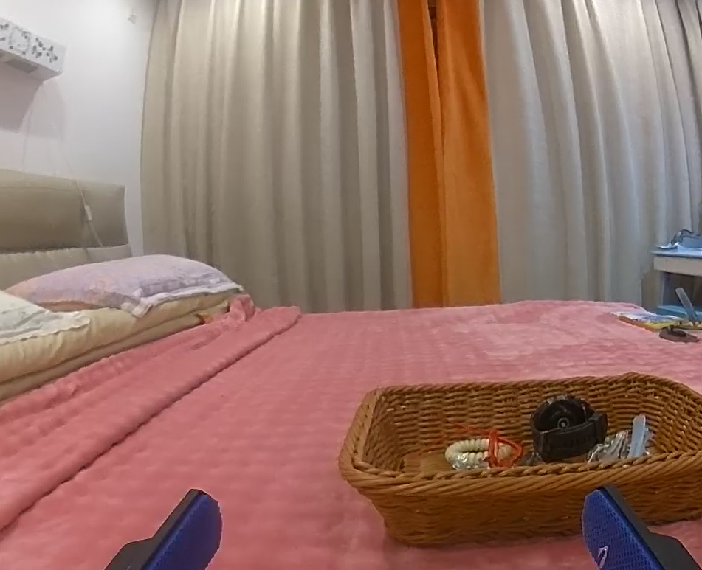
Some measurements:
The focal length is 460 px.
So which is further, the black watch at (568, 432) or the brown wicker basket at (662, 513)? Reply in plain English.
Comparing the black watch at (568, 432) with the brown wicker basket at (662, 513), the object at greater depth is the black watch.
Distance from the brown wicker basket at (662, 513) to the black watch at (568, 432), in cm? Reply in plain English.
A straight line from the black watch at (568, 432) to the brown wicker basket at (662, 513) would be 9.7 cm long.
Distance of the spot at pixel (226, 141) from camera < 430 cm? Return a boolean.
true
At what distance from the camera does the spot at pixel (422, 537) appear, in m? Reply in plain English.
Along the camera's viewing axis, the spot at pixel (422, 537) is 0.237 m out.
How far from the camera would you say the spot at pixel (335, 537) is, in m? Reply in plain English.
The depth of the spot at pixel (335, 537) is 0.261 m.
